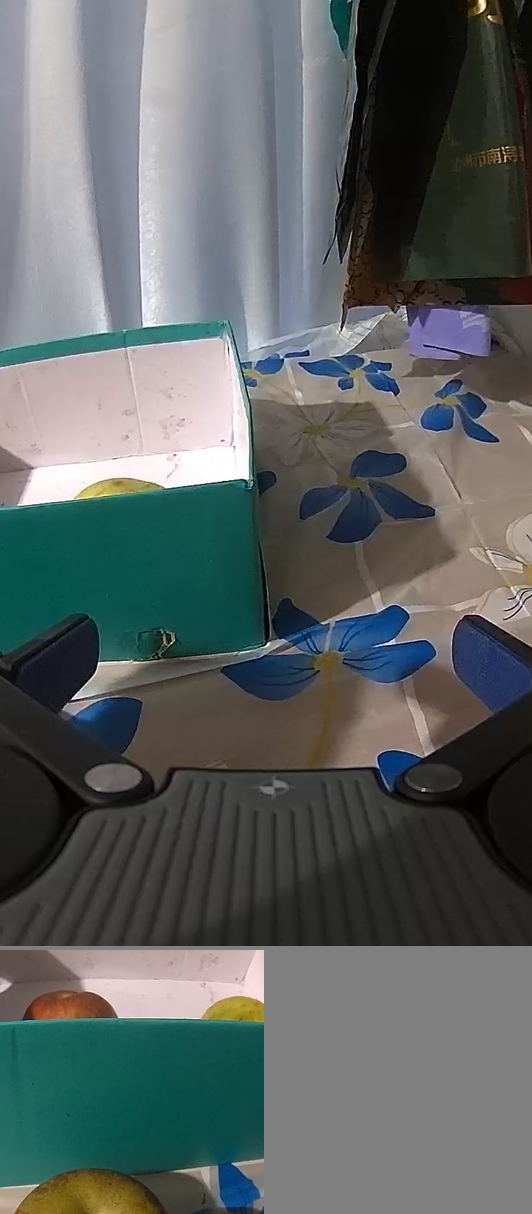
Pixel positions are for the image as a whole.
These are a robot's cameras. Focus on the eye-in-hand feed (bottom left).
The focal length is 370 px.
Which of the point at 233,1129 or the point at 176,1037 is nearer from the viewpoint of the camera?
the point at 176,1037

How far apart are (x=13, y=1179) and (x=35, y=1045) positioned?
0.305ft

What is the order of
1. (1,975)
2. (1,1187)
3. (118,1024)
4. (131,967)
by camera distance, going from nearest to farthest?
(118,1024) → (1,1187) → (1,975) → (131,967)

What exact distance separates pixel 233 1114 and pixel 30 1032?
0.11 metres

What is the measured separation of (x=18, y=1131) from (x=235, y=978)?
11.89 inches

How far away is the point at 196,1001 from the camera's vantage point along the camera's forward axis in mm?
340

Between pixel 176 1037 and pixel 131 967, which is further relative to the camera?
pixel 131 967

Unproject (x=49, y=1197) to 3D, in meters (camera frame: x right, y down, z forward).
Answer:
(-0.028, 0.039, 0.120)

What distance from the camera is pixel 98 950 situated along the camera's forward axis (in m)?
0.32

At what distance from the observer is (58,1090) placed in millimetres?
138

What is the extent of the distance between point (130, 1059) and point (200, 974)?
0.26 m

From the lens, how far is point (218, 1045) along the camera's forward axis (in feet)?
0.45

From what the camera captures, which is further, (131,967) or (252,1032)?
(131,967)

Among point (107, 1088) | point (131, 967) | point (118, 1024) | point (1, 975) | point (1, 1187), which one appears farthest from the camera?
point (131, 967)

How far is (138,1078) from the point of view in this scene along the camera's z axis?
14.2 cm

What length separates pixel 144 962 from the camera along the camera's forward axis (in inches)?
13.30

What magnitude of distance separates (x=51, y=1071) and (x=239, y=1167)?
14.3 cm

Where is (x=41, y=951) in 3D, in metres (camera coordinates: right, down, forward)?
(-0.074, -0.115, 0.303)

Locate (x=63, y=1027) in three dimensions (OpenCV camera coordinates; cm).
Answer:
(-2.1, -1.7, 11.6)

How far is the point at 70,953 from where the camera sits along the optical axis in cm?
31.3

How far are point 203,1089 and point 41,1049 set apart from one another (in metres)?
0.07

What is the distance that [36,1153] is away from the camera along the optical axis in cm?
16.7

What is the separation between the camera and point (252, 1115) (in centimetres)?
18.1
